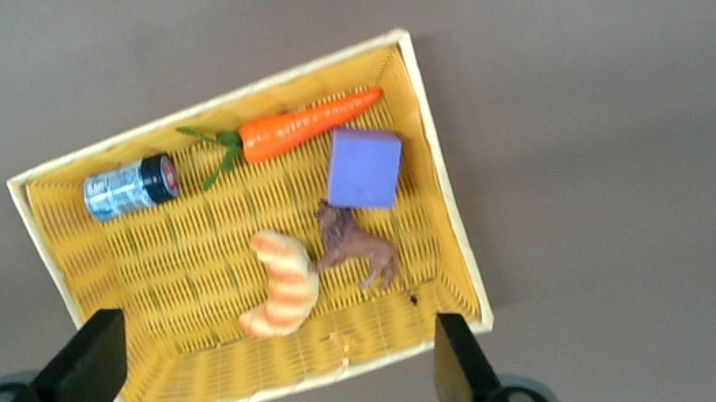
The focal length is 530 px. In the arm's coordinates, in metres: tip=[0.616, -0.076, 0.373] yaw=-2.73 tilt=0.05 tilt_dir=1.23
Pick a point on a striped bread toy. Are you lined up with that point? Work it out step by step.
Striped bread toy: pixel (294, 286)
Going straight down, the gripper lands at: (318, 137)
Error right in the image ≈ -0.025 m
Error up in the image ≈ -0.142 m
Image right, in the arm's axes = (cos(yaw), sin(yaw)) = (cos(-2.73), sin(-2.73)) = (-0.916, -0.400)
Image up, in the arm's axes = (-sin(yaw), cos(yaw)) = (0.400, -0.916)
Move = error right · image right + error up · image up = -0.025 · (-0.916, -0.400) + (-0.142) · (0.400, -0.916) = (-0.034, 0.140) m
Target = tip + move = (0.616, -0.076) + (-0.034, 0.140) = (0.582, 0.064) m
Length of the move = √((-0.034)² + 0.140²) = 0.144 m
Lined up (within 0.02 m)? 0.144 ≥ 0.02, so no
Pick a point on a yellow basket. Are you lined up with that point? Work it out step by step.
Yellow basket: pixel (176, 263)
Going straight down, the gripper lands at: (318, 137)
Error right in the image ≈ -0.152 m
Error up in the image ≈ -0.133 m
Image right, in the arm's axes = (cos(yaw), sin(yaw)) = (cos(-2.73), sin(-2.73)) = (-0.916, -0.400)
Image up, in the arm's axes = (-sin(yaw), cos(yaw)) = (0.400, -0.916)
Move = error right · image right + error up · image up = -0.152 · (-0.916, -0.400) + (-0.133) · (0.400, -0.916) = (0.086, 0.183) m
Target = tip + move = (0.616, -0.076) + (0.086, 0.183) = (0.702, 0.107) m
Length of the move = √(0.086² + 0.183²) = 0.202 m
Lined up (within 0.02 m)? 0.202 ≥ 0.02, so no
